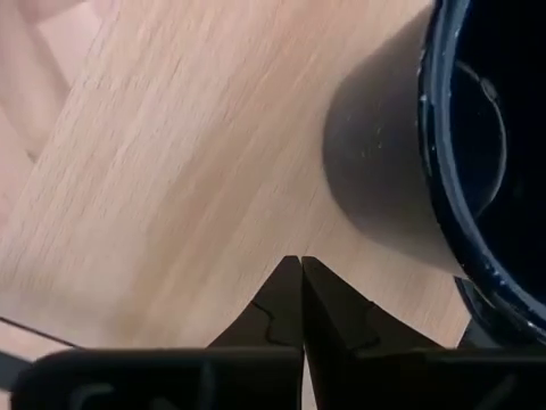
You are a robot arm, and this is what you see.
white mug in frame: No
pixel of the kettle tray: Not in view
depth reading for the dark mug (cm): 15.6
